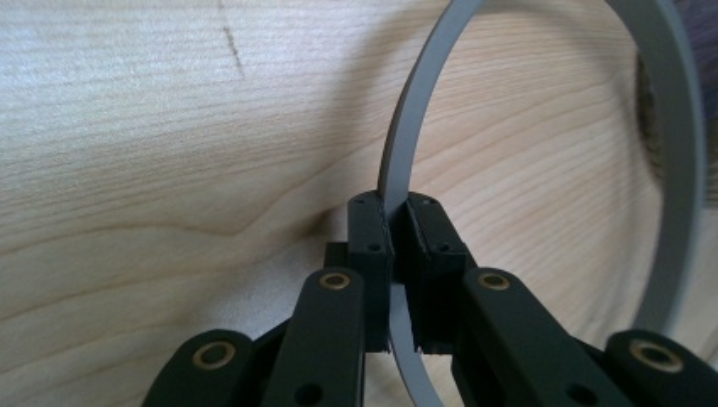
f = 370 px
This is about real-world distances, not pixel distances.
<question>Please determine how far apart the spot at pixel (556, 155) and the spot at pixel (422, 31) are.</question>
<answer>3.8in</answer>
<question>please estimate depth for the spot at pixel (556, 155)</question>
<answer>7.1in</answer>
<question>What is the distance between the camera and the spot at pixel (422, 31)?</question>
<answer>5.2in</answer>
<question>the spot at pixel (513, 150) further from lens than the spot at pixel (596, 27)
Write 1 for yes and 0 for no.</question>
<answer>0</answer>
